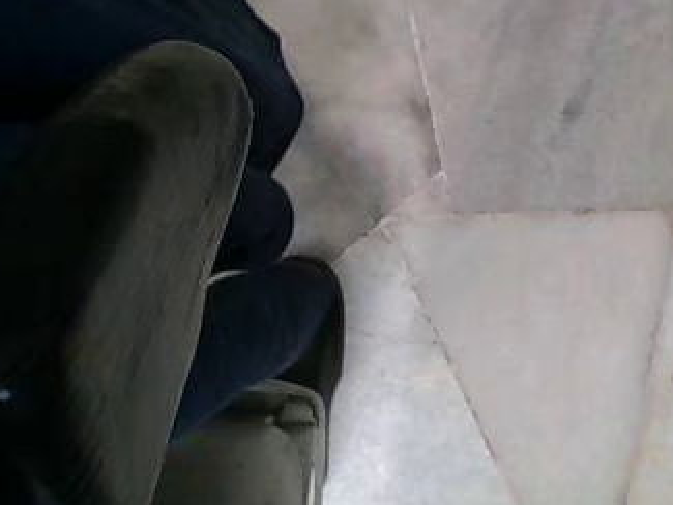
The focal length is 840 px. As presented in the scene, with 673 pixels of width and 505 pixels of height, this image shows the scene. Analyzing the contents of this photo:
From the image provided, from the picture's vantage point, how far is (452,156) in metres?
0.631

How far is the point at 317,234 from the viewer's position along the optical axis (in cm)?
64.5

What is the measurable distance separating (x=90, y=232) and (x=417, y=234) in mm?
577

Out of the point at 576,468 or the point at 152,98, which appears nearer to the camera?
the point at 152,98

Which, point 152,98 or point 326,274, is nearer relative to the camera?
point 152,98

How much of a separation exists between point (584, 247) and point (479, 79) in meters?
0.152

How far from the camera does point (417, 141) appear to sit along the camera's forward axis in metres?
0.633

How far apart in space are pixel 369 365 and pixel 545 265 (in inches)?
6.01

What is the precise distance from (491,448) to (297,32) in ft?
1.143

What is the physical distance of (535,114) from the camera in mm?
623

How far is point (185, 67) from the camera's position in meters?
0.092

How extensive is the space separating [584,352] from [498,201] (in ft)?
0.438

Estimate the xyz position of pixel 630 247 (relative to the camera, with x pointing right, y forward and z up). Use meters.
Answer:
(0.225, 0.623, 0.003)

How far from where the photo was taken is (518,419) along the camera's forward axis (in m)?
0.641

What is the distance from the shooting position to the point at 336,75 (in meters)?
0.636

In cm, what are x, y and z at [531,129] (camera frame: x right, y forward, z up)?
(14.8, 62.4, 9.4)

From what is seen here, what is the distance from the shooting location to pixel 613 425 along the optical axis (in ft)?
2.081

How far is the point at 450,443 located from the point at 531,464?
64mm

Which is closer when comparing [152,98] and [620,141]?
[152,98]

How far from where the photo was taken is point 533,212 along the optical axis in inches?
24.73

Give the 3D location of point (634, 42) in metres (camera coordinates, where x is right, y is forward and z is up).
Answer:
(0.229, 0.611, 0.161)
